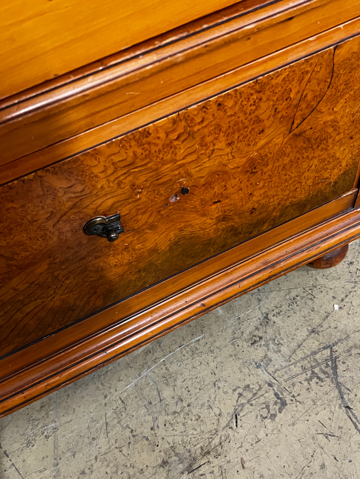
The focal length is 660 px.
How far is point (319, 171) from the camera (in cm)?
99.9
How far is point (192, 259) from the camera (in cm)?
100.4
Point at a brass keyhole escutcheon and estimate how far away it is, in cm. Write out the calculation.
Pixel: (104, 227)
Endpoints: (83, 227), (122, 227)
Span in pixels = 122 − 83 = 39 px
Actual span ≈ 5.1 cm
Distance from the camera = focal length × actual span ÷ span in pixels = 660 × 5.1 ÷ 39 = 86.3 cm
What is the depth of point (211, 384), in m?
1.110
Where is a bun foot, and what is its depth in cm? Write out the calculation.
Pixel: (330, 258)
Endpoints: (311, 267), (348, 248)
Span in pixels = √((348 − 311)² + (267 − 248)²) = 42 px
Actual span ≈ 7.4 cm
Distance from the camera = focal length × actual span ÷ span in pixels = 660 × 7.4 ÷ 42 = 116.3 cm
